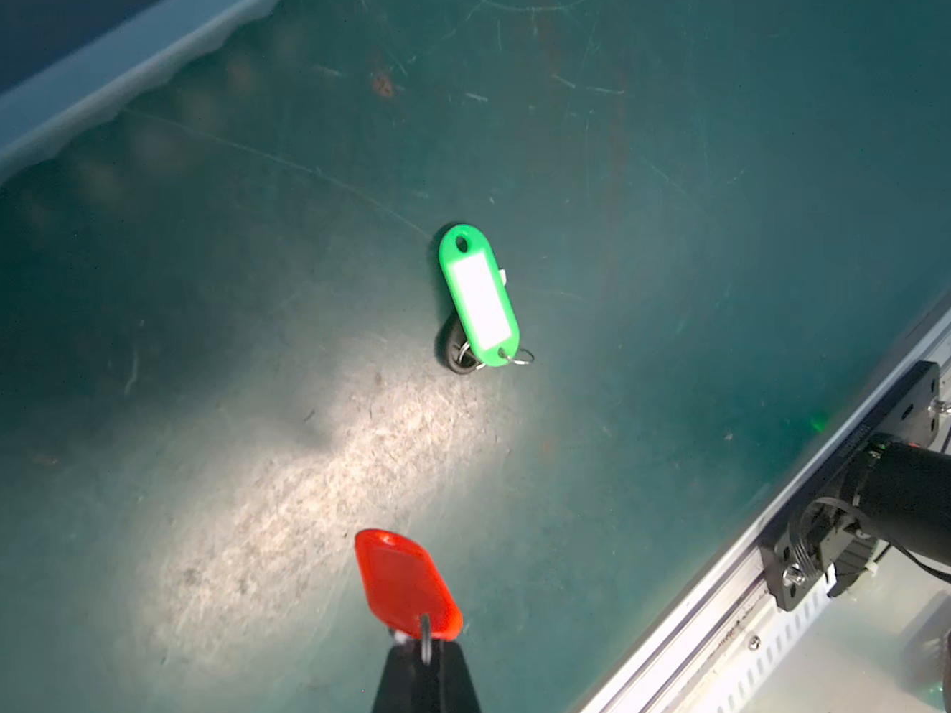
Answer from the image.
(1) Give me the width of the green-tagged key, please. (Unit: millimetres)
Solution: approx. 19 millimetres
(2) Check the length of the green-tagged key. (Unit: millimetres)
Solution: approx. 51 millimetres
